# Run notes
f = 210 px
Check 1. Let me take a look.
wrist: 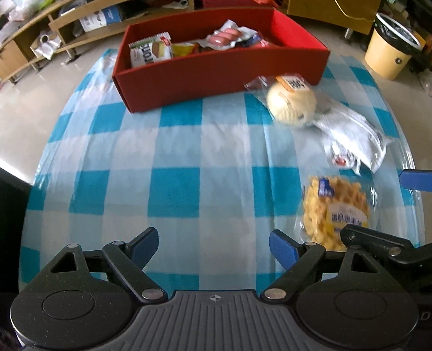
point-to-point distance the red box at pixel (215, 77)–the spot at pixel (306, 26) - 990 mm
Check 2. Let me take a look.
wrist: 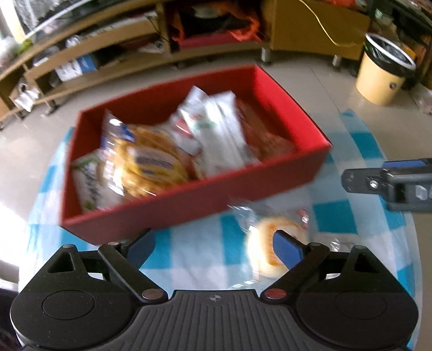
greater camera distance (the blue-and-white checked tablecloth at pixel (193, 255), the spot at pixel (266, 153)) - the spot at pixel (266, 153)
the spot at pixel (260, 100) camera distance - 306 mm
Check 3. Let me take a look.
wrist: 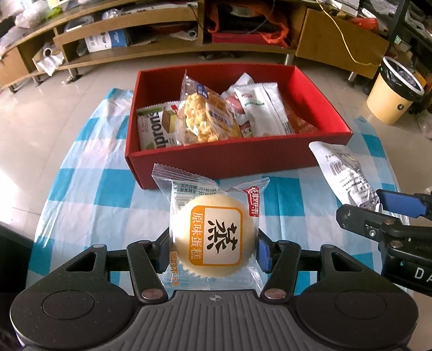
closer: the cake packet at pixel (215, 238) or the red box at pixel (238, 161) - the cake packet
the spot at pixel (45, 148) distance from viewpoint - 619 mm
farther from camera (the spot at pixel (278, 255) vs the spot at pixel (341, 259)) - the spot at pixel (278, 255)
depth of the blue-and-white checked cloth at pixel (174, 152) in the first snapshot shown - 227 mm
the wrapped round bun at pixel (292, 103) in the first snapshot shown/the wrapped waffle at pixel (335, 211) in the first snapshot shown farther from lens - the wrapped round bun
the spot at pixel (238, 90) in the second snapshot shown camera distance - 304 mm
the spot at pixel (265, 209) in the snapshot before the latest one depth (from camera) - 222 mm
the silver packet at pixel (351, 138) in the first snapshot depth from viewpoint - 191 mm
